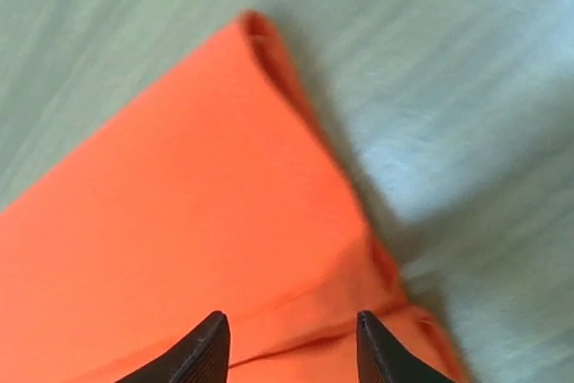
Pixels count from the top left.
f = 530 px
Prompt: how far left-right is the wrinkled orange cloth seen at (206, 201) relative to the hand
Response: 1.2 inches to the left

Prompt: how far do the fingers have to go forward to get to the wrinkled orange cloth seen at (206, 201)
Response: 2.2 inches

